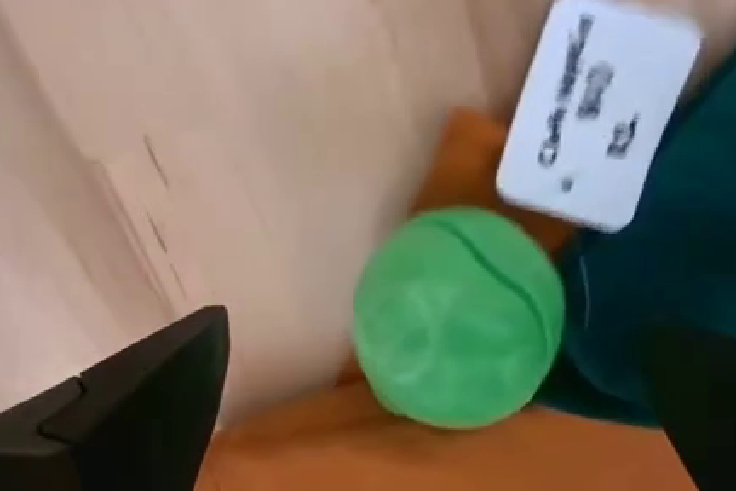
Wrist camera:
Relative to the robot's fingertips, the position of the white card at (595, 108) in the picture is higher.
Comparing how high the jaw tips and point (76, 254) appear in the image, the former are lower.
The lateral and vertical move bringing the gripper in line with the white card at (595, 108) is 4.2 cm to the right and 3.9 cm up.
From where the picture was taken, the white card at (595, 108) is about 13.2 cm away.
